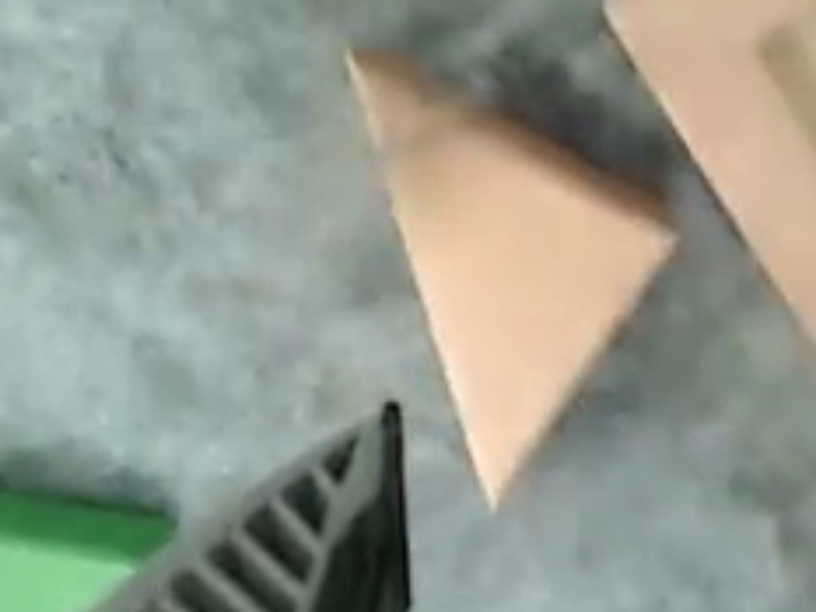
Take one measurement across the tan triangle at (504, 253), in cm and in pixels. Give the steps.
Actual span: about 2.4 cm
Opposite edges: (413, 282), (660, 205)
Span in pixels = sqrt((660 - 413)^2 + (282 - 205)^2) = 259 px
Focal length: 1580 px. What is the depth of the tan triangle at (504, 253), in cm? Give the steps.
Distance = focal length * actual span / span in pixels = 1580 * 2.4 / 259 = 14.6 cm
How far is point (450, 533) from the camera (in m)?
0.167
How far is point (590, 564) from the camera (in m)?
0.168
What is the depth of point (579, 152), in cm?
15.1
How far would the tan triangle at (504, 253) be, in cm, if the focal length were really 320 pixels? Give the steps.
Distance = focal length * actual span / span in pixels = 320 * 2.4 / 259 = 3.0 cm
